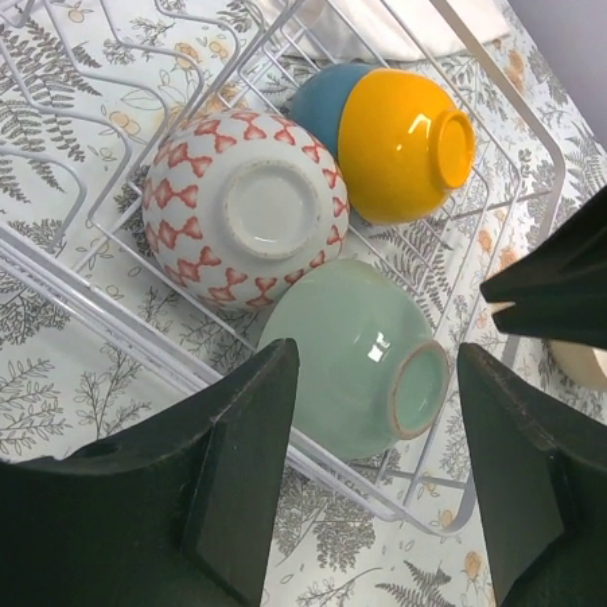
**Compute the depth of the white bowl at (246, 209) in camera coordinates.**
I'd estimate 25.5cm.

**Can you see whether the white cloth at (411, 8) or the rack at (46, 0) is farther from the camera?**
Looks like the white cloth.

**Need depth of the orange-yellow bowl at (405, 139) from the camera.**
Roughly 33.7cm.

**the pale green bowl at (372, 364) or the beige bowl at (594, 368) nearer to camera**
The pale green bowl sits closer.

